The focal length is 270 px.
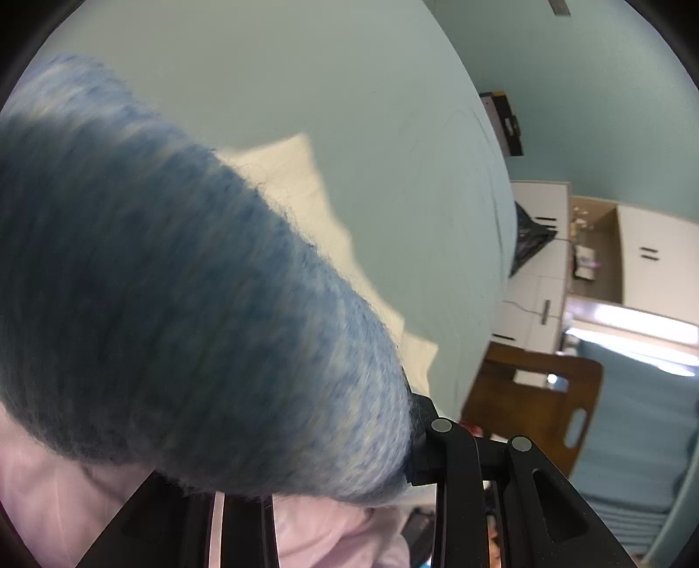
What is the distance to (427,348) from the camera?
47.2cm

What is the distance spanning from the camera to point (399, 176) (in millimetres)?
325

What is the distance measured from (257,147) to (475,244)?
51.9 centimetres

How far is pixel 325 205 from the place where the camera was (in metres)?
0.25

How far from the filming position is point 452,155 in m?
0.42

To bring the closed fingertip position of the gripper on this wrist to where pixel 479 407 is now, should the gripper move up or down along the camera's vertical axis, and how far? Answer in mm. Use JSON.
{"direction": "down", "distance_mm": 316}

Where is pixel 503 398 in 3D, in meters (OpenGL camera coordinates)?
(0.487, -0.311, -0.745)

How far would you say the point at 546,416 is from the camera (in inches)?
24.00

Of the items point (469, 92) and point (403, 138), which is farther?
point (469, 92)

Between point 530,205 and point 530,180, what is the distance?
234 millimetres

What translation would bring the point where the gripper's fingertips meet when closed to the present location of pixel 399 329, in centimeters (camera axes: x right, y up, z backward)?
(6.8, -0.4, -26.2)

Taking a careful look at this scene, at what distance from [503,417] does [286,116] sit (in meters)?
0.91

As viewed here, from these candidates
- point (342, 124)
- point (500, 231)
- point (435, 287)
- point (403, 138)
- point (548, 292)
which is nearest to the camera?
point (342, 124)

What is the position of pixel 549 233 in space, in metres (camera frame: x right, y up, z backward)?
(1.134, 0.404, -1.222)

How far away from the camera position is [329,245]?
0.884 ft

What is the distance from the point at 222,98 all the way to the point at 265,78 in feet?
0.17

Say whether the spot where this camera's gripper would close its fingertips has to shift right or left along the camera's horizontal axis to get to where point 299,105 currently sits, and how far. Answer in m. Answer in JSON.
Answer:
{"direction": "left", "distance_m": 0.052}

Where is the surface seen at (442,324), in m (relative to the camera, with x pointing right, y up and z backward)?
(0.170, -0.042, -0.498)

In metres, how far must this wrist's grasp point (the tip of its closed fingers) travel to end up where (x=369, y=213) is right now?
0.22

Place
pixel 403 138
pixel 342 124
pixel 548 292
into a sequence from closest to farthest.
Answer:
pixel 342 124 < pixel 403 138 < pixel 548 292

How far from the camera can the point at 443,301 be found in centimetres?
48.3

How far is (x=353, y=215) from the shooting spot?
0.28 metres

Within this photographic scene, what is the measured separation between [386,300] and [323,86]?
276 mm

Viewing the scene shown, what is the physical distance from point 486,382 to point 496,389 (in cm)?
4.5

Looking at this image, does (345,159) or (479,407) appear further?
(479,407)

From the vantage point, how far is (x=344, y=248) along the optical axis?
28.6 cm
